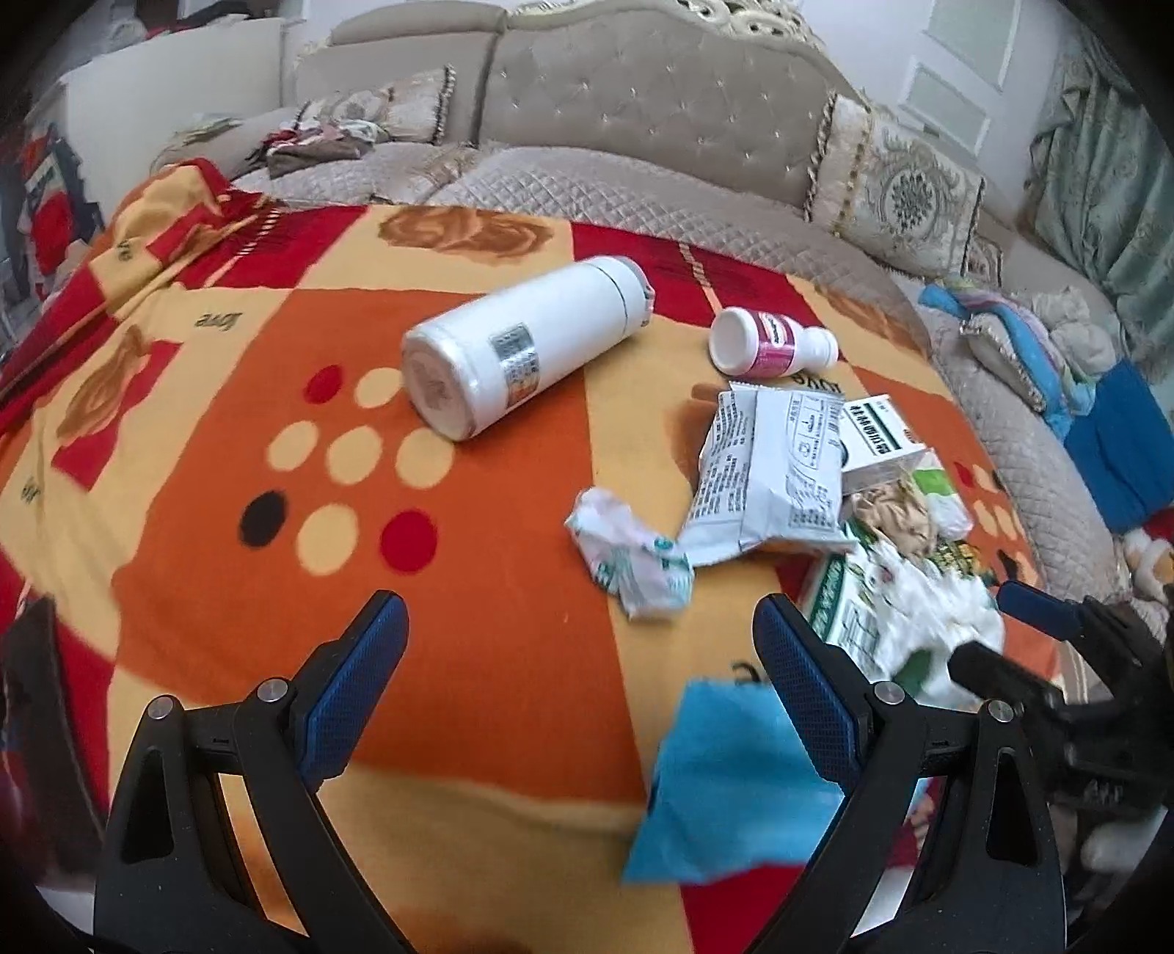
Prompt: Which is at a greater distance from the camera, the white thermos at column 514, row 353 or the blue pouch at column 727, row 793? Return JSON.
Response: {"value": "white thermos"}

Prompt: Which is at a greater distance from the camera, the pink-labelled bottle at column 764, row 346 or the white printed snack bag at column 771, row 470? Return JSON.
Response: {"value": "pink-labelled bottle"}

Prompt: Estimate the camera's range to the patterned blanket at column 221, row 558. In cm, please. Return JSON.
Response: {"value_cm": 16.7}

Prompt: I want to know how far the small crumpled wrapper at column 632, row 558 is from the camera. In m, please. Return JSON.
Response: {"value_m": 0.176}

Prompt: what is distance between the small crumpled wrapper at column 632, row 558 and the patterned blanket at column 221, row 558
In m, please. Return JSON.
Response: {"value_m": 0.196}

